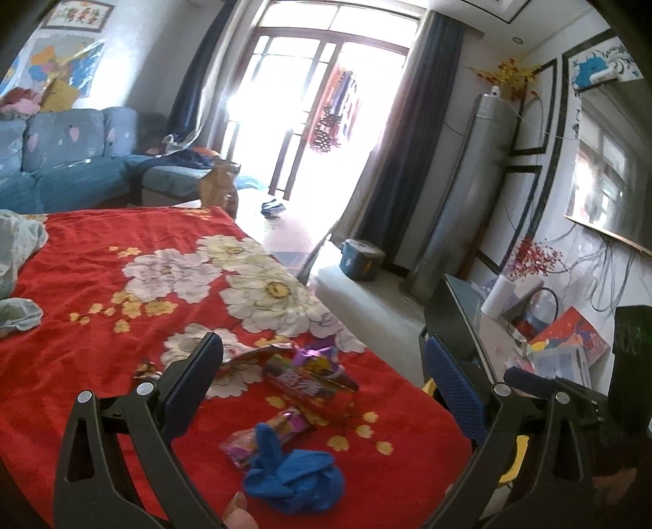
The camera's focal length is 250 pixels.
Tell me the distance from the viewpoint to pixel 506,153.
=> 57.9 in
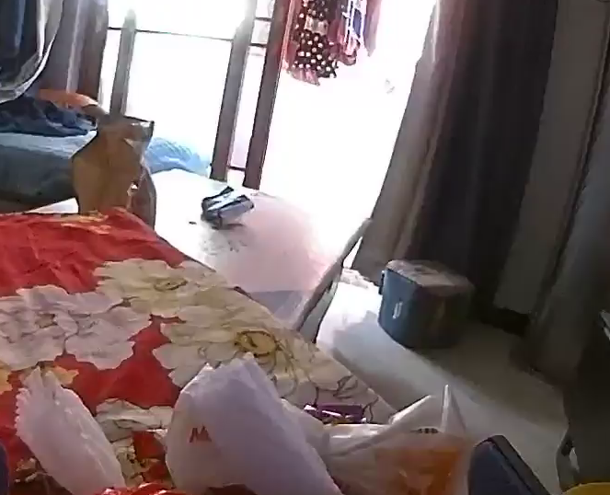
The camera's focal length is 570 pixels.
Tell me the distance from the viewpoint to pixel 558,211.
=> 83.4 in
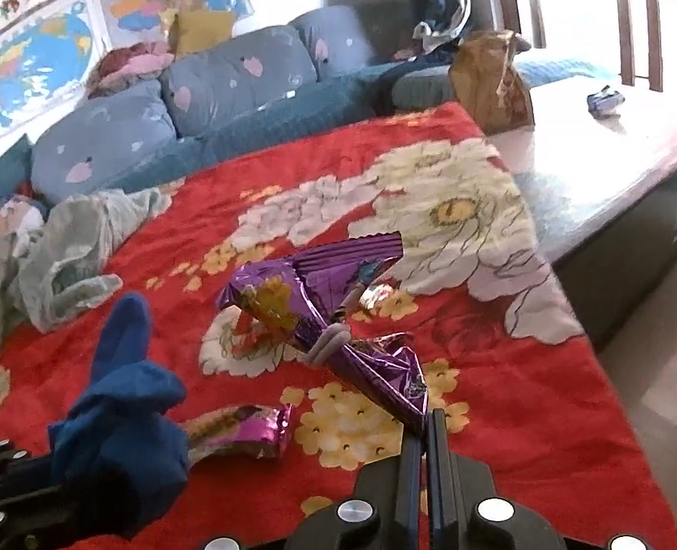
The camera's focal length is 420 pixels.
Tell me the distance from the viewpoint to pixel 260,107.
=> 89.7 in
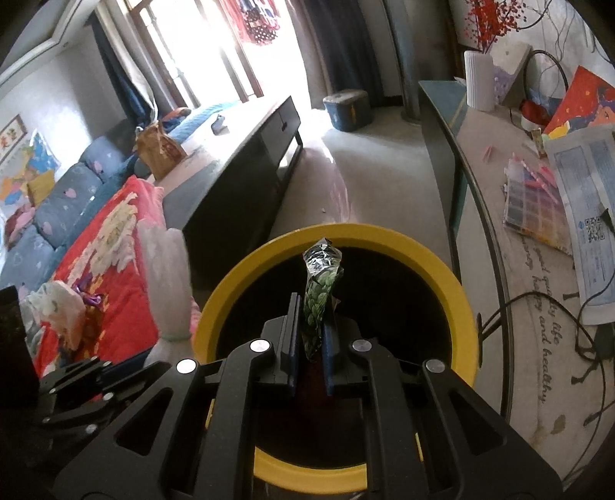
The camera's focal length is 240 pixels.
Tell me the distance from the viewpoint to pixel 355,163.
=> 50.0 in
